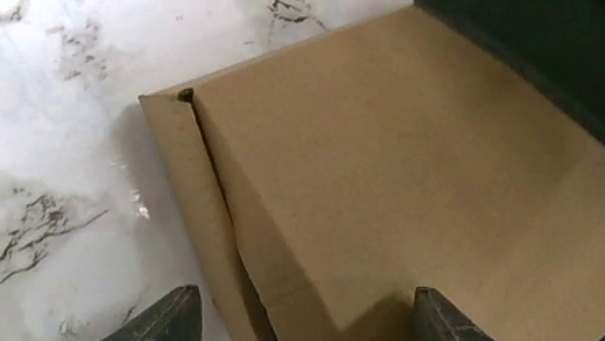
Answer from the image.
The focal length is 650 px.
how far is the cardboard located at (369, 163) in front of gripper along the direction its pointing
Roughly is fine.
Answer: 0.03 m.
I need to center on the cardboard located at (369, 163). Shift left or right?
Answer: Right.
